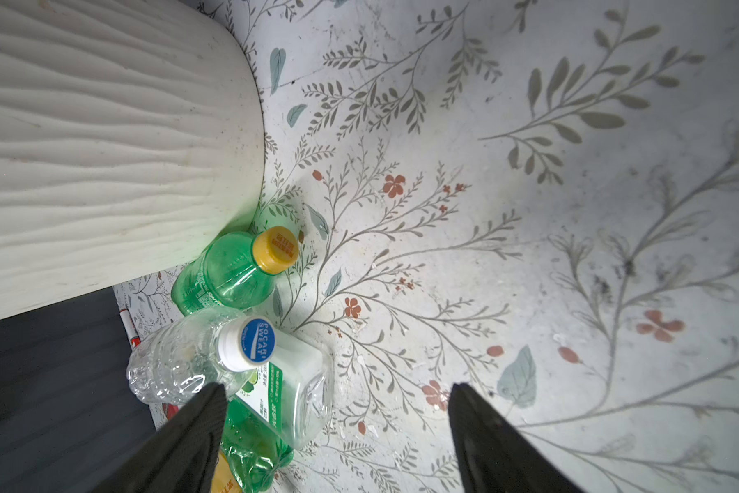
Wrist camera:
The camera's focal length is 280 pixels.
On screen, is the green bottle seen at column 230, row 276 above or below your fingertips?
Above
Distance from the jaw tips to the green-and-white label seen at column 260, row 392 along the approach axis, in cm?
About 9.2 centimeters
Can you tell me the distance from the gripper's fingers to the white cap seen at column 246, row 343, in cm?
About 9.0 centimeters
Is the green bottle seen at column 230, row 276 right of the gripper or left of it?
Left
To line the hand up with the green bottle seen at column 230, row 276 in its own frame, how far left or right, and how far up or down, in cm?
Left by 8.0 centimeters; down by 3.1 centimeters
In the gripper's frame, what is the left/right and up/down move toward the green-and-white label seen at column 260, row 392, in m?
Left by 0.063 meters; down by 0.123 meters
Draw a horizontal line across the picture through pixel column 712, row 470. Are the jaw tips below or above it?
Above
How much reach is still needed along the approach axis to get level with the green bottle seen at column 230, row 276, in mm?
About 118 millimeters
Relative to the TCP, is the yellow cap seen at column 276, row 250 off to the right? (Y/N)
N
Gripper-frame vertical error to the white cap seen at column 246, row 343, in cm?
Down by 3.9 centimeters
